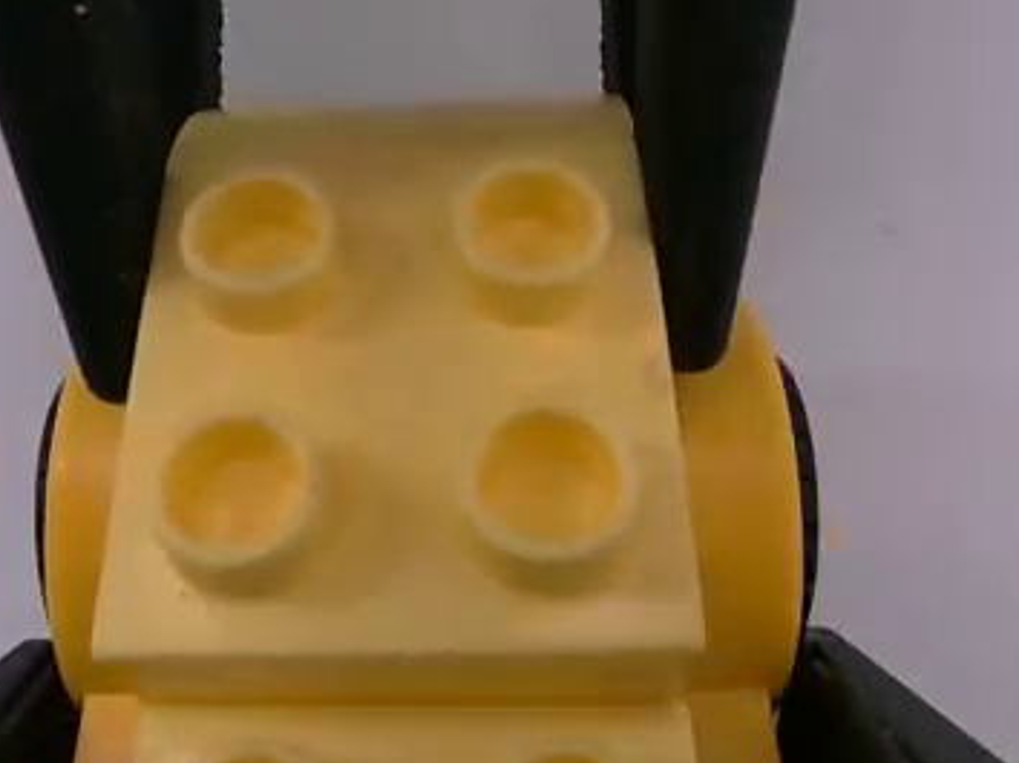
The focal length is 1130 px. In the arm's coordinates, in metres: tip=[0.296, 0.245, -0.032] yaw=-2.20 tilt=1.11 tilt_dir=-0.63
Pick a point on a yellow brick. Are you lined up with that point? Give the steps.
Yellow brick: at (407, 560)
Where the gripper would land if it went straight down: (426, 700)
Offset right in the image ≈ 0.000 m
Offset up in the image ≈ -0.005 m (measured parallel to the ground, though from here the point appears above the landing spot)
Image right, in the arm's axes = (cos(yaw), sin(yaw)) = (cos(-2.20), sin(-2.20)) = (-0.589, -0.808)
Image up, in the arm's axes = (-sin(yaw), cos(yaw)) = (0.808, -0.589)
Move = offset right * image right + offset up * image up = 0.000 * (-0.589, -0.808) + (-0.005) * (0.808, -0.589) = (-0.004, 0.003) m
Goal = tip + move = (0.296, 0.245) + (-0.004, 0.003) = (0.292, 0.248) m
Distance to move = sqrt((-0.004)^2 + 0.003^2) = 0.005 m
Lined up (within 0.02 m)? 0.005 < 0.02, so yes
